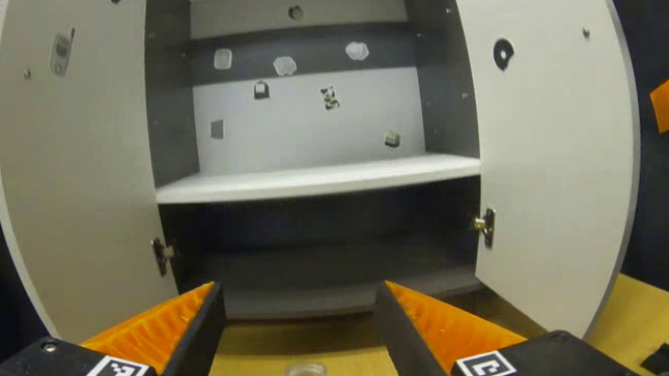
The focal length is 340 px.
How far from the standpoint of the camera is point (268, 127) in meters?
0.66

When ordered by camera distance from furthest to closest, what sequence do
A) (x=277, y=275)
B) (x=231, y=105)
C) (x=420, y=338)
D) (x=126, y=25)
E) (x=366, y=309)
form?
(x=231, y=105) > (x=277, y=275) > (x=366, y=309) > (x=126, y=25) > (x=420, y=338)

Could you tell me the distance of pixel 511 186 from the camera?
14.55 inches

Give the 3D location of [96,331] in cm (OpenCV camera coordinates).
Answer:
(-21.7, 17.1, 23.1)

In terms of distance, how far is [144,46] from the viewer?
1.261 ft

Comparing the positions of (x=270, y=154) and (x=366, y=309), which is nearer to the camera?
(x=366, y=309)

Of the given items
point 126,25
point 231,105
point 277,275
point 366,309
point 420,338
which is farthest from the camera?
point 231,105

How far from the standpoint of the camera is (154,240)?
1.273 feet

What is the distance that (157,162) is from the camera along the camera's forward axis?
1.445 feet

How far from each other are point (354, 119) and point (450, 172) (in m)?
0.31

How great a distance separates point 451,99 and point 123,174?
51.4 centimetres

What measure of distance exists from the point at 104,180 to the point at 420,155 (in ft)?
1.78

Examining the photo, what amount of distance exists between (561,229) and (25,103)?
1.626 feet

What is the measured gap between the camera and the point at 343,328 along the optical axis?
59.1 cm

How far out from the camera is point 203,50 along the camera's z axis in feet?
1.98

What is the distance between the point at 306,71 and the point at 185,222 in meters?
0.41

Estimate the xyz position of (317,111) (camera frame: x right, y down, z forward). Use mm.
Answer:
(-33, -178, 664)

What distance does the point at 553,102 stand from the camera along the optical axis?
0.873 ft

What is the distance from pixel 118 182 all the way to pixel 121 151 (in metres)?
0.04

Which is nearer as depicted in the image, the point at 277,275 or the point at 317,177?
the point at 317,177

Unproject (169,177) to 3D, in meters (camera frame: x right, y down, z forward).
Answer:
(-0.268, -0.013, 0.495)

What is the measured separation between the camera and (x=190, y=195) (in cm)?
39.6

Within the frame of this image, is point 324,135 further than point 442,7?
Yes
